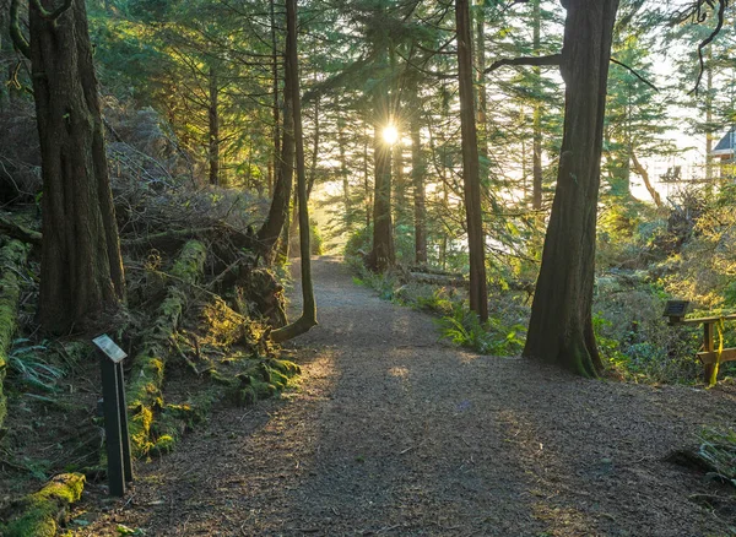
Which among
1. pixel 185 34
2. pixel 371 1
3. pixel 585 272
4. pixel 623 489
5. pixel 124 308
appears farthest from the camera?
pixel 185 34

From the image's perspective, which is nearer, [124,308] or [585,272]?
[124,308]

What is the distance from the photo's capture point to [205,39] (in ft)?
46.1

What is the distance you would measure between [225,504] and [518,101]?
15.5 meters

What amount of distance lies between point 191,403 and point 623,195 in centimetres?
2376

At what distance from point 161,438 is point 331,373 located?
10.4ft

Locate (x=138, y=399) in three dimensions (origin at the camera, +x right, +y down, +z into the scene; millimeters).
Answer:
(-1922, 1092, 4672)

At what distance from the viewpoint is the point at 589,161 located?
25.1ft

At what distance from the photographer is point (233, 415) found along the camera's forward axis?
17.8 feet

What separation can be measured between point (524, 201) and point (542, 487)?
492 inches

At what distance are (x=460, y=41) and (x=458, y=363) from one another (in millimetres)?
6410

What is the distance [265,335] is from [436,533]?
18.6 feet

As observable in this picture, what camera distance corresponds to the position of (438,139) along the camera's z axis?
534 inches

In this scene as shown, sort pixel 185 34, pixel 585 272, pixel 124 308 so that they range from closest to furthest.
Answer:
pixel 124 308 → pixel 585 272 → pixel 185 34

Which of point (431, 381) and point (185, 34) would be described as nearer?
point (431, 381)

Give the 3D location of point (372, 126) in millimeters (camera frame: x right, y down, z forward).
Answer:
(168, -5555, 21922)

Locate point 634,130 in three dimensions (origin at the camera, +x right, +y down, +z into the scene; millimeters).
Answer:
(14606, -7555, 30609)

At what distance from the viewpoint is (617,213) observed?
23.0 meters

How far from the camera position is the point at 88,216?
5953 millimetres

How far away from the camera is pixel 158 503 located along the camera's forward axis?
3.54m

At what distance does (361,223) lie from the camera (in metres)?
31.8

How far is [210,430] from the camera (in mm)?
4996
